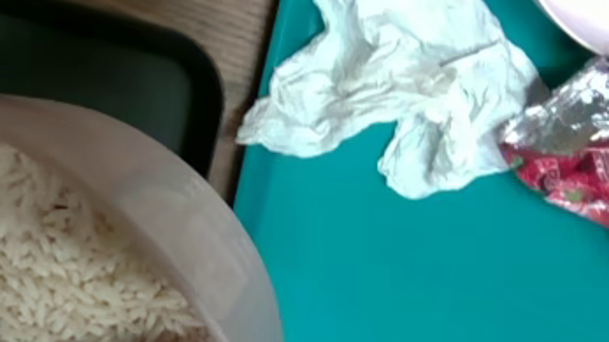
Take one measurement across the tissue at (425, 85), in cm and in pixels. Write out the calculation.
Real span ≈ 9.8 cm
Opposite edges: (312, 40), (510, 119)
Span in pixels = √((510 − 312)² + (119 − 40)²) = 213 px
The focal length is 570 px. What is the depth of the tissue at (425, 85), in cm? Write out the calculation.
Depth = focal length × real span ÷ span in pixels = 570 × 9.8 ÷ 213 = 26.2 cm
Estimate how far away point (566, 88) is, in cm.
25.2
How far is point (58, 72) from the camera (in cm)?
24.0
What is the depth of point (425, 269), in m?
0.298
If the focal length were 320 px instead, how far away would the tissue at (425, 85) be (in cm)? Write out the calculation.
Depth = focal length × real span ÷ span in pixels = 320 × 9.8 ÷ 213 = 14.7 cm
